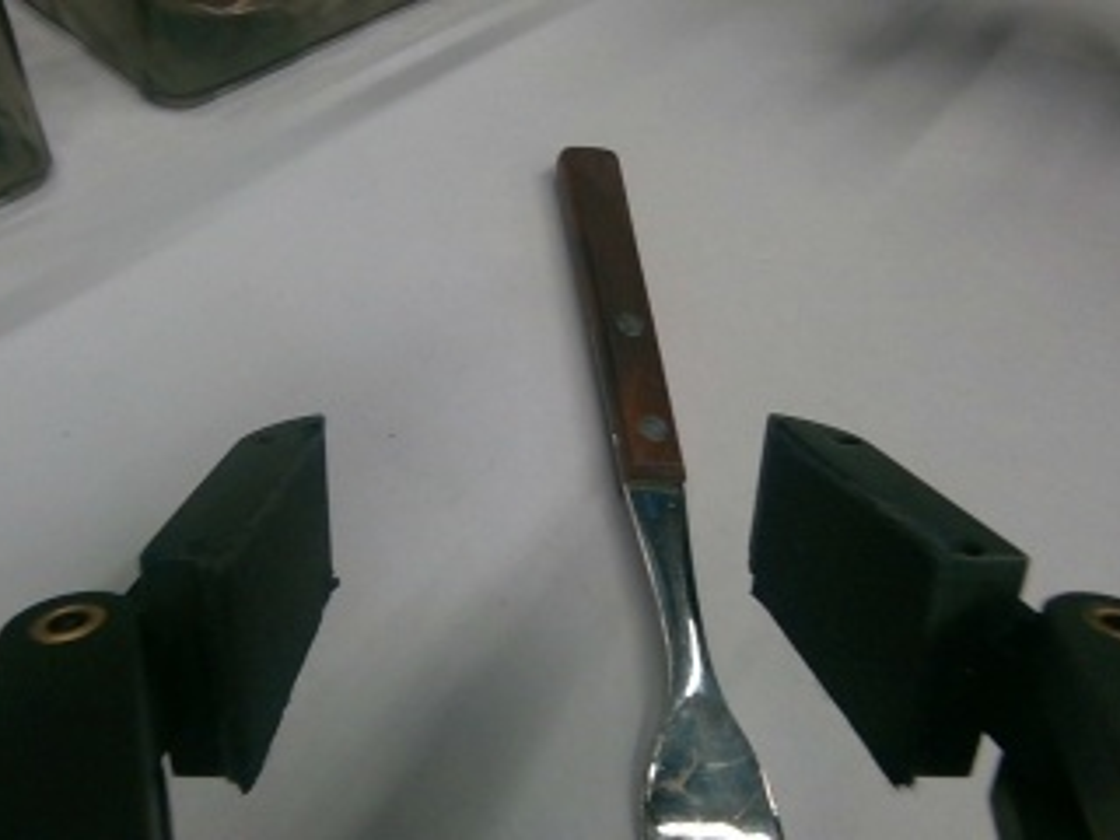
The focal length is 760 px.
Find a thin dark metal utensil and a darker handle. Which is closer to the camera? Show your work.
Thin dark metal utensil: at (705, 792), depth ≈ 12.1 cm
Darker handle: at (603, 236), depth ≈ 17.9 cm
Depths: 12.1 < 17.9
Closer to the camera: thin dark metal utensil
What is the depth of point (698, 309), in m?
0.188
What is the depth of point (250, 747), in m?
0.069
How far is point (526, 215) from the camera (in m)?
0.195
